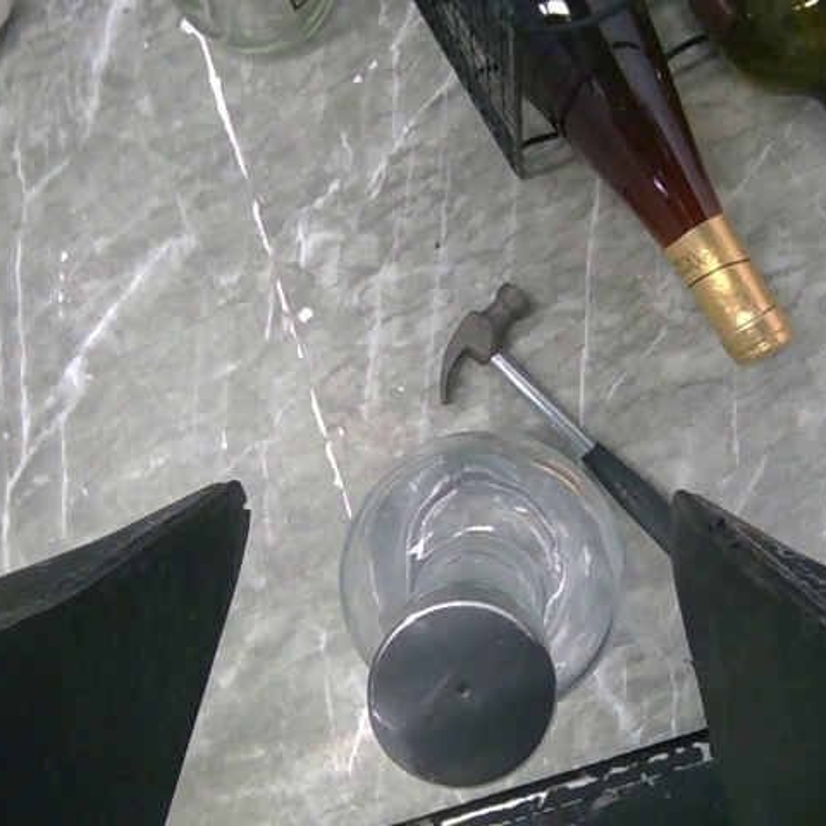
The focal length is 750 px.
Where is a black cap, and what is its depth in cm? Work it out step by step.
Pixel: (460, 680)
Edge pixels: (369, 685), (554, 685)
Span in pixels = 554 - 369 = 185 px
True span ≈ 3.2 cm
Distance from the camera = focal length × true span / span in pixels = 750 × 3.2 / 185 = 13.0 cm
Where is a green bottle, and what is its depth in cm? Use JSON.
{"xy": [806, 43], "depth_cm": 30.6}
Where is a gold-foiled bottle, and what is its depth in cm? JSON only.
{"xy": [592, 61], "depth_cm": 30.7}
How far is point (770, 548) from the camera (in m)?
0.112
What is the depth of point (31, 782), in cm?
7.9
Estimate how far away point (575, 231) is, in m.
0.370
